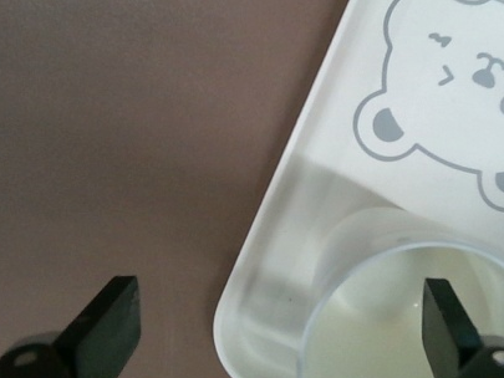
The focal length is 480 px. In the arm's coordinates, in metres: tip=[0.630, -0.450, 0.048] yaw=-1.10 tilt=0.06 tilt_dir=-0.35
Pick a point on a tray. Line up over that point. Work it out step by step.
Tray: pixel (494, 98)
Going straight down, the gripper lands at: (283, 255)
Offset right in the picture ~ 0.095 m
Offset up in the picture ~ 0.068 m
Picture right, in the arm's axes = (cos(yaw), sin(yaw)) = (cos(-1.10), sin(-1.10)) = (0.454, -0.891)
Picture up, in the arm's axes = (-sin(yaw), cos(yaw)) = (0.891, 0.454)
Move = offset right * picture right + offset up * picture up = 0.095 * (0.454, -0.891) + 0.068 * (0.891, 0.454) = (0.104, -0.054) m
Goal = tip + move = (0.630, -0.450) + (0.104, -0.054) = (0.734, -0.504) m
Distance to move = sqrt(0.104**2 + (-0.054)**2) = 0.117 m
Lined up before moving (within 0.02 m)? 0.117 >= 0.02, so no
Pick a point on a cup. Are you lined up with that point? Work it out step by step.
Cup: pixel (364, 366)
Going straight down, the gripper lands at: (283, 255)
Offset right in the picture ~ 0.031 m
Offset up in the picture ~ -0.036 m
Picture right, in the arm's axes = (cos(yaw), sin(yaw)) = (cos(-1.10), sin(-1.10)) = (0.454, -0.891)
Picture up, in the arm's axes = (-sin(yaw), cos(yaw)) = (0.891, 0.454)
Move = offset right * picture right + offset up * picture up = 0.031 * (0.454, -0.891) + (-0.036) * (0.891, 0.454) = (-0.018, -0.044) m
Goal = tip + move = (0.630, -0.450) + (-0.018, -0.044) = (0.612, -0.494) m
Distance to move = sqrt((-0.018)**2 + (-0.044)**2) = 0.048 m
Lined up (within 0.02 m)? 0.048 >= 0.02, so no
